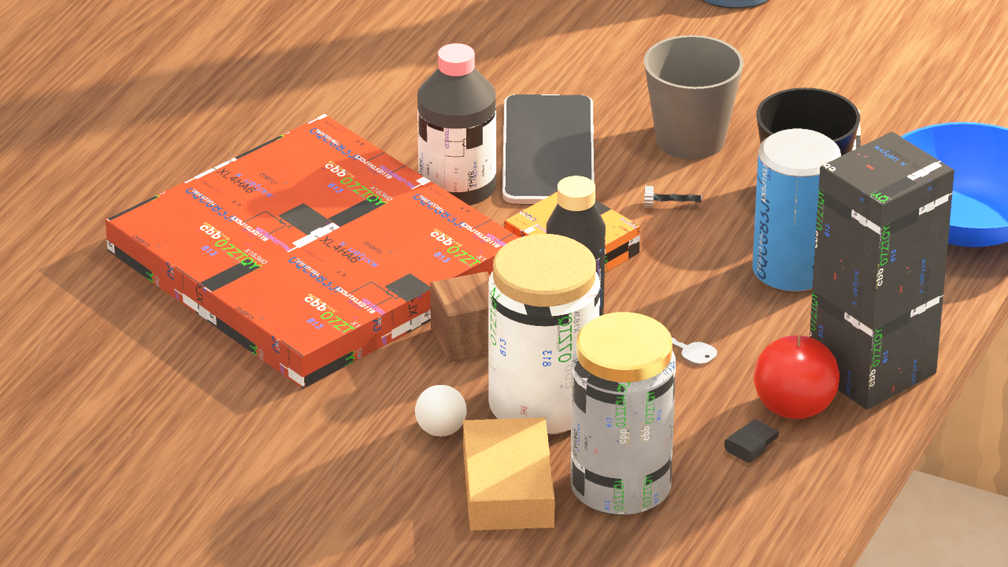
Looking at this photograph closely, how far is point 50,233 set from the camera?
3054mm

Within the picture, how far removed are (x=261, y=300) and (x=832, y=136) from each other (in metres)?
0.52

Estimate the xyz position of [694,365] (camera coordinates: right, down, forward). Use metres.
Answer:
(0.151, 0.065, 2.907)

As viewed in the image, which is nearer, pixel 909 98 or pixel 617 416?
pixel 617 416

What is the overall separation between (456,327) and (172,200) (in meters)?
0.30

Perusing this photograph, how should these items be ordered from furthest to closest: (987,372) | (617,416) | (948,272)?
1. (987,372)
2. (948,272)
3. (617,416)

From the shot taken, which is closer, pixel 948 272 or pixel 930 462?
pixel 948 272

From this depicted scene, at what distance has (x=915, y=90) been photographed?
323.3 cm

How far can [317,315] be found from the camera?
2.91m

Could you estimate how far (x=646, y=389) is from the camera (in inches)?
105.64

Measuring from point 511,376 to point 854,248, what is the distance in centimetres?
27.9

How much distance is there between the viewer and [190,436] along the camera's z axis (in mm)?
2833

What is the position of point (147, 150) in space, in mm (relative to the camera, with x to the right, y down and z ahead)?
(-307, -115, 3155)

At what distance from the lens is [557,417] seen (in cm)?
281.9

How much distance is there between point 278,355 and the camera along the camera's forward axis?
2.89 metres

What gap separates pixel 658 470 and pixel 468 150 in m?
0.43

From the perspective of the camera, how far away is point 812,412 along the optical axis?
2.83 metres

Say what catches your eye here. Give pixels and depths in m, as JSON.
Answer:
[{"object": "cup", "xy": [692, 93], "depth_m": 3.091}, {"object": "jar", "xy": [622, 413], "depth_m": 2.692}]
